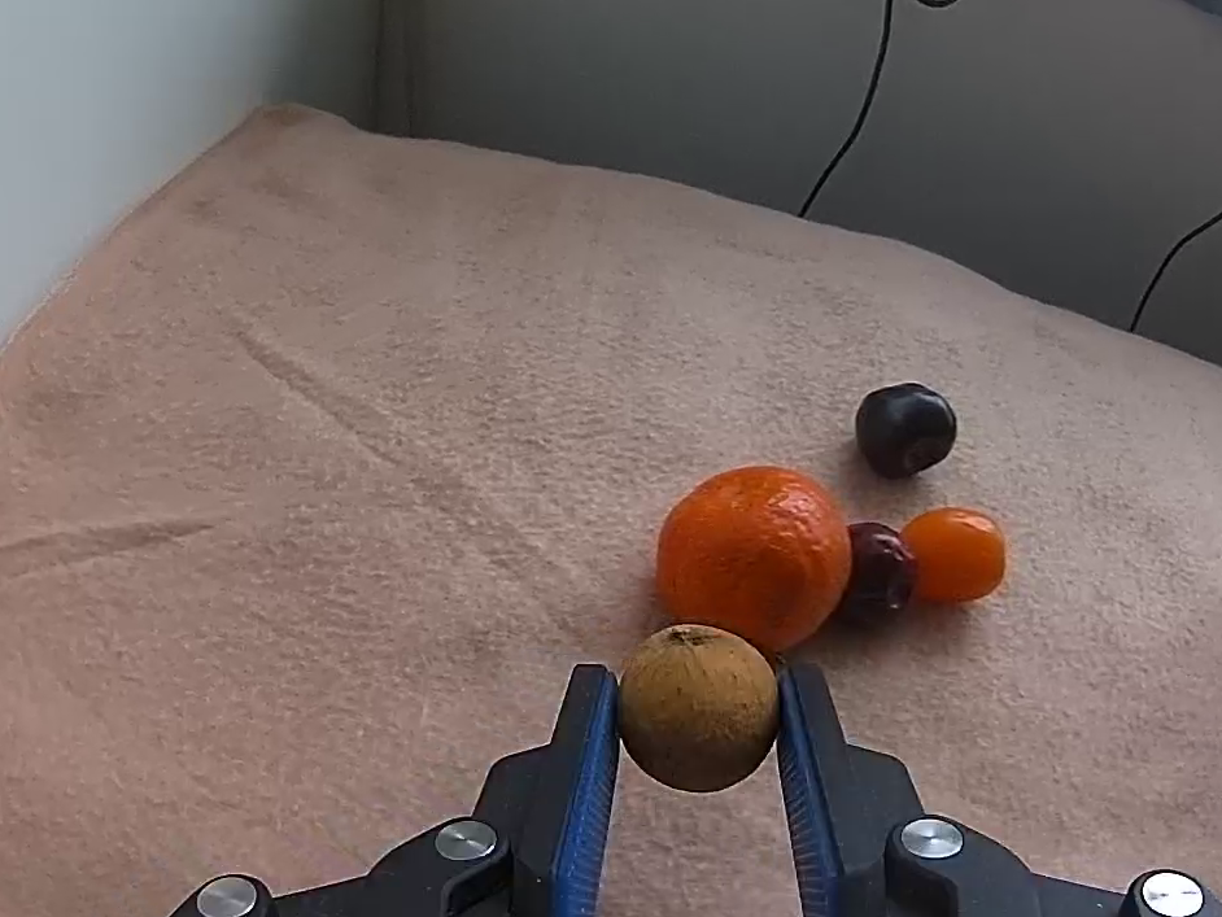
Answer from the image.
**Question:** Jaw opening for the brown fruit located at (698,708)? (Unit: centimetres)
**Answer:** 2.3 centimetres

